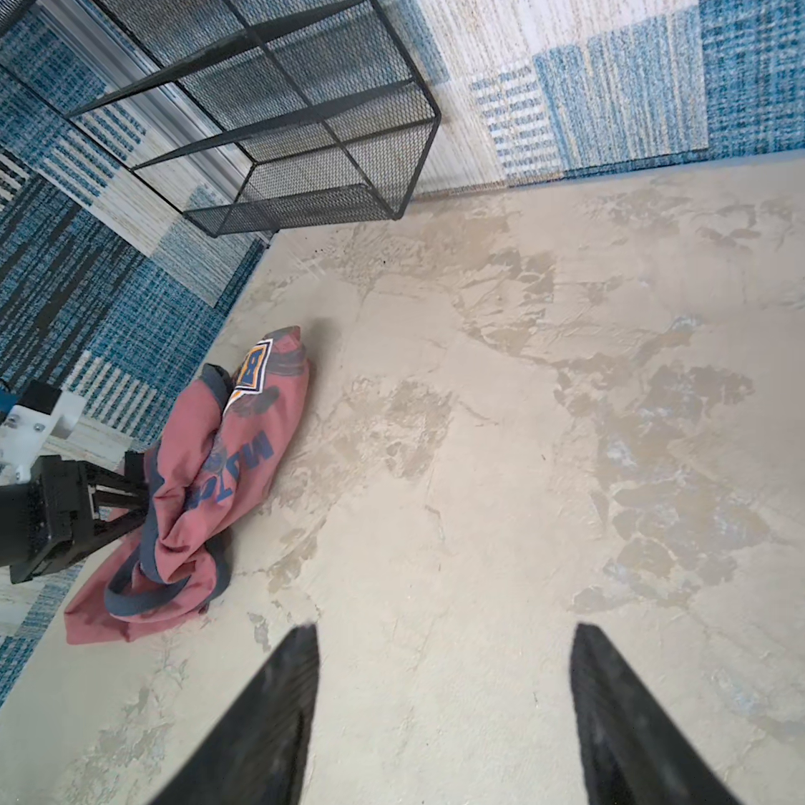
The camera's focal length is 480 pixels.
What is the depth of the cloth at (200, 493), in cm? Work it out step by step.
True size ≈ 9.8 cm
Edges: (145, 465), (242, 515)
Size in pixels = √((242 - 145)² + (515 - 465)²) = 109 px
Distance from the camera = focal length · true size / size in pixels = 480 · 9.8 / 109 = 43.2 cm
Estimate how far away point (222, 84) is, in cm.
56.9
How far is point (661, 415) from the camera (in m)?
0.32
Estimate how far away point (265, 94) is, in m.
0.56
